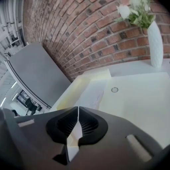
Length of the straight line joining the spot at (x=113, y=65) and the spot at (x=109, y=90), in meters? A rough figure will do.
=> Approximately 0.24 m
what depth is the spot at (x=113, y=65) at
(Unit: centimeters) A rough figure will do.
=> Approximately 35 cm
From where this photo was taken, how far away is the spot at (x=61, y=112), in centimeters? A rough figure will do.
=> Approximately 7 cm
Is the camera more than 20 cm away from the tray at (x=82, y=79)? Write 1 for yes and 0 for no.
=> 1
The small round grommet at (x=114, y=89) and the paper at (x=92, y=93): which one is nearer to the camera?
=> The small round grommet
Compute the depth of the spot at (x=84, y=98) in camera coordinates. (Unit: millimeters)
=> Approximately 263 mm
